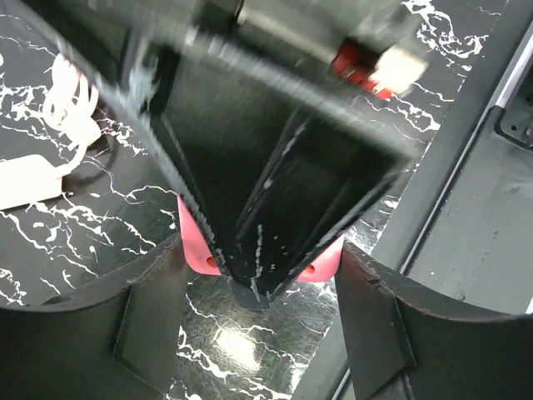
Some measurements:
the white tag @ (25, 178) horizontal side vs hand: left
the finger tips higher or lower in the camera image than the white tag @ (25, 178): lower
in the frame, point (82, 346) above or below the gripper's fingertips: below
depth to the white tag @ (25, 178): 33 cm
